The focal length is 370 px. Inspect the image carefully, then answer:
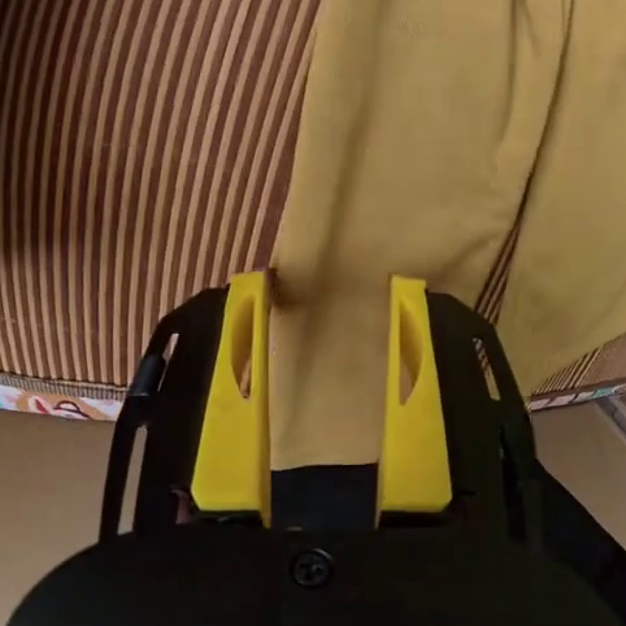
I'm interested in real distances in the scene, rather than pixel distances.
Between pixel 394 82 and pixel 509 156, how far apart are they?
0.06 meters

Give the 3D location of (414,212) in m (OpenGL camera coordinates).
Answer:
(0.037, 0.036, -0.126)

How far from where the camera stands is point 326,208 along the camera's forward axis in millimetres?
118

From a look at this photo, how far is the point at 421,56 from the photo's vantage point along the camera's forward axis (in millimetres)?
95

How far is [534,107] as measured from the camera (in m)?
0.11

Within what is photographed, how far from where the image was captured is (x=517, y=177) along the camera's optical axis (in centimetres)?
12.4

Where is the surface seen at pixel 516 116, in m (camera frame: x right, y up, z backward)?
(0.076, 0.073, -0.111)

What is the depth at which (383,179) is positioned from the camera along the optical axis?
11.8 cm

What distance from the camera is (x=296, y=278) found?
0.13 meters

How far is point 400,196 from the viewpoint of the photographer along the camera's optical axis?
122mm

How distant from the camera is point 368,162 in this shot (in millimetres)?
114

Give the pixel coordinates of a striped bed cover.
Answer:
(129,38)
